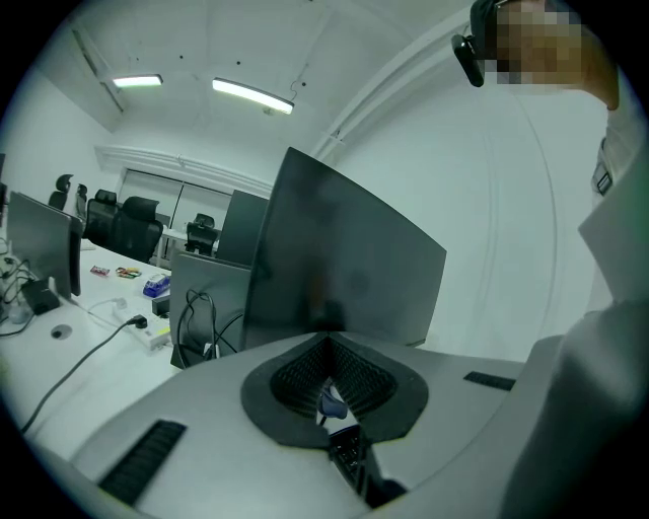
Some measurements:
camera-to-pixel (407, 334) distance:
397 mm
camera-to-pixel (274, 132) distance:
2492 mm
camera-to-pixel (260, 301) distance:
194 mm
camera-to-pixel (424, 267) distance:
397 mm
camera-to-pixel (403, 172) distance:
1144 mm
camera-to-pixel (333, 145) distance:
2157 mm
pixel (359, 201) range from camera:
256 mm
